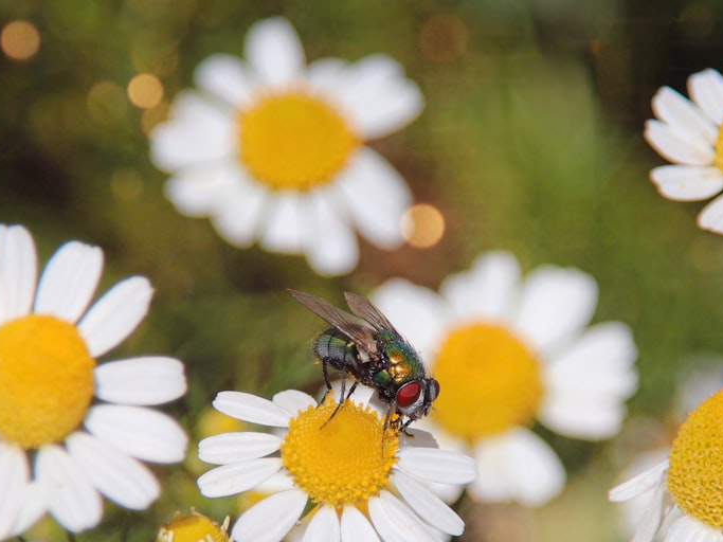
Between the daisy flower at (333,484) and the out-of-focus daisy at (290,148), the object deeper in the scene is the out-of-focus daisy.
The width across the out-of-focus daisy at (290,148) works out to 1.8 cm.
